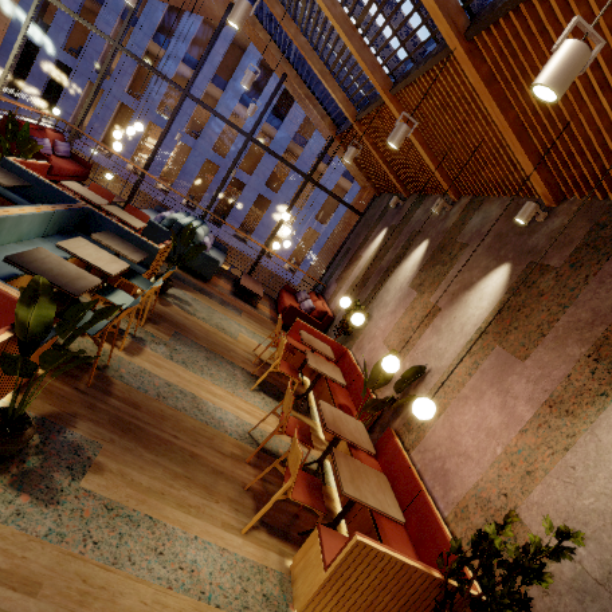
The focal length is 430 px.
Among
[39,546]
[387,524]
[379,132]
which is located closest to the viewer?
[39,546]

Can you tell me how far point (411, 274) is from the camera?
7688mm

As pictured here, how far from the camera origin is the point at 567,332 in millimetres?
3928

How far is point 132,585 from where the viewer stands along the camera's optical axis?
2525 mm

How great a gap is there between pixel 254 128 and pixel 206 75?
18.1 metres

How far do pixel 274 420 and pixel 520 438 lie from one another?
2.98 meters

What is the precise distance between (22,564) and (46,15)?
1581 inches

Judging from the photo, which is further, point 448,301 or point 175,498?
point 448,301

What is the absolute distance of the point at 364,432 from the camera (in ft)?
15.9

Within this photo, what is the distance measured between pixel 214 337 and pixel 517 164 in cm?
494

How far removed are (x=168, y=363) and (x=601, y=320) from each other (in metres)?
4.57

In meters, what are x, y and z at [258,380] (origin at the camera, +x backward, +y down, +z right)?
(-6.01, 1.06, -0.67)

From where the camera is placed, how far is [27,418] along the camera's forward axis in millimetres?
2856

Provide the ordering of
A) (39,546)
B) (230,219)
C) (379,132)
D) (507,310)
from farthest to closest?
(230,219) > (379,132) > (507,310) > (39,546)

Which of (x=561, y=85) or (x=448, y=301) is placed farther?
(x=448, y=301)

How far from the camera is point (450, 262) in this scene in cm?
665

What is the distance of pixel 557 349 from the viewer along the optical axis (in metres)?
3.91

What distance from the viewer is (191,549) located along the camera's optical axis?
301 centimetres

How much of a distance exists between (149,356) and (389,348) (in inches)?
144

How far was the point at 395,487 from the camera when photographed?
4.64 meters

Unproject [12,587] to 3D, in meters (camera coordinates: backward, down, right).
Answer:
(-2.16, 1.47, -1.53)

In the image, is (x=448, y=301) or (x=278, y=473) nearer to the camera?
(x=278, y=473)

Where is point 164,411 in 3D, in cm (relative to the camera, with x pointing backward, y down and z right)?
(-434, 109, -145)
